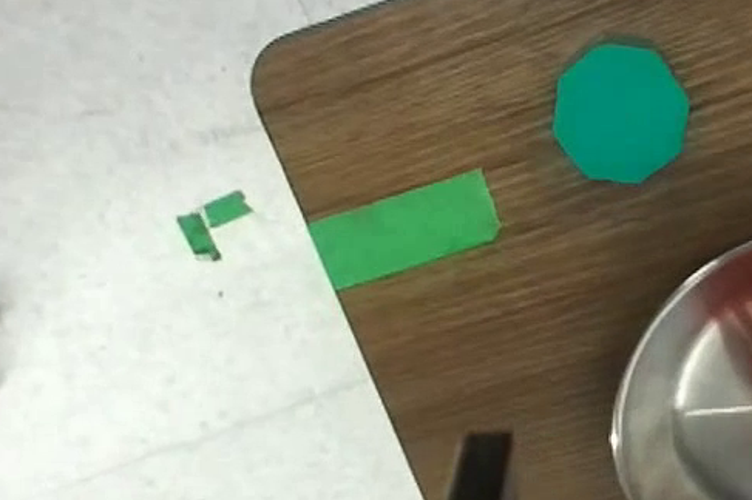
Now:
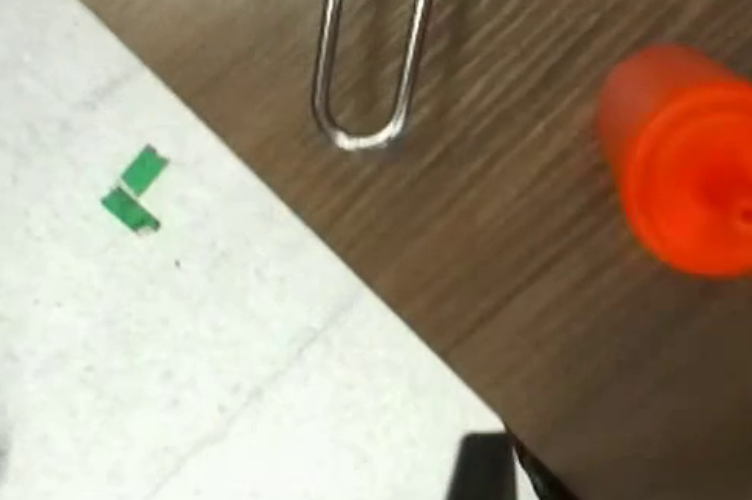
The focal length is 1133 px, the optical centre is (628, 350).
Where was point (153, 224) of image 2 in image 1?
[214, 255]
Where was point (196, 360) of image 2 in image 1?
[202, 376]
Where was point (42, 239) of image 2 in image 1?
[111, 228]
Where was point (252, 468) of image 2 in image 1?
[210, 480]
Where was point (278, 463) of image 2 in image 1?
[234, 485]
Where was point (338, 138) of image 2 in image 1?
out of view
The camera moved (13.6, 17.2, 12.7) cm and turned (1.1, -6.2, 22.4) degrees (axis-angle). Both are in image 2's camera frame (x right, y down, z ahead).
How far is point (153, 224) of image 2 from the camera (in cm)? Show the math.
Match in image 1: (214, 255)
Lens distortion: small
Without the rotation = (214, 255) rotated by (-1.1, 6.2, -22.4) degrees = (345, 415)
Shift in x = 345 − 153 = 192 px
Pixels from centre = 345 − 628 = -283 px
Depth = (focal length × move right − pixels from centre × move ahead) ÷ shift = (1133 × 13.6 − (-283) × 12.7) ÷ 192 = (15408.8 − (-3594.1)) ÷ 192 = 19002.9 ÷ 192 = 99.0 cm
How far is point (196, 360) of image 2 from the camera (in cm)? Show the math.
Match in image 1: (202, 376)
Lens distortion: small
Without the rotation = (202, 376) rotated by (-1.1, 6.2, -22.4) degrees = (378, 528)
Shift in x = 378 − 196 = 182 px
Pixels from centre = 378 − 628 = -250 px
Depth = (focal length × move right − pixels from centre × move ahead) ÷ shift = (1133 × 13.6 − (-250) × 12.7) ÷ 182 = (15408.8 − (-3175)) ÷ 182 = 18583.8 ÷ 182 = 102.1 cm
